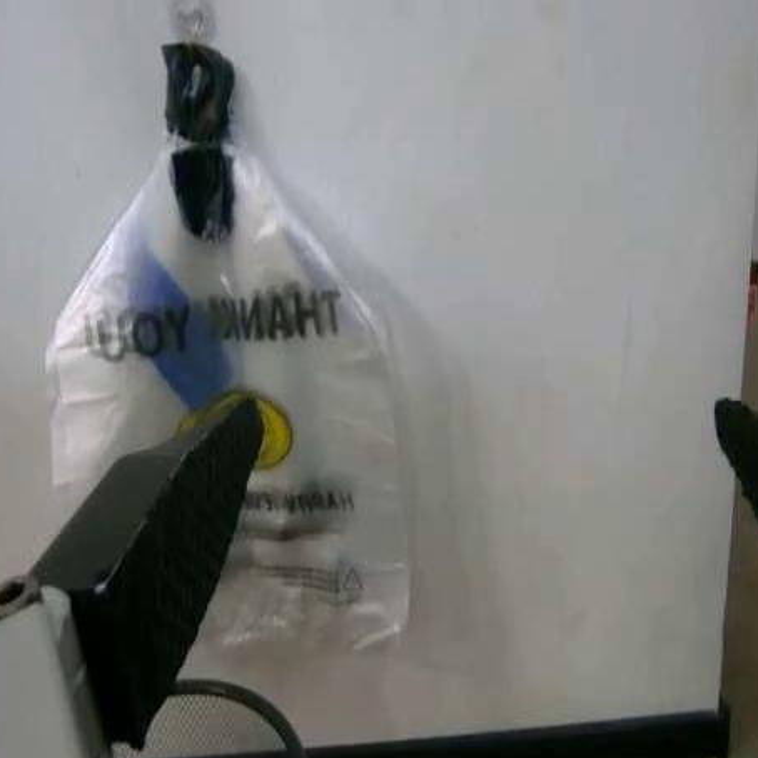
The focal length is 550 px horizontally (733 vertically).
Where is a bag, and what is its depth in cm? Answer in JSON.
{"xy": [209, 301], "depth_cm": 50.5}
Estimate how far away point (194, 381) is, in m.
0.504
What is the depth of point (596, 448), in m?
0.551
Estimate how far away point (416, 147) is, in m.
0.490
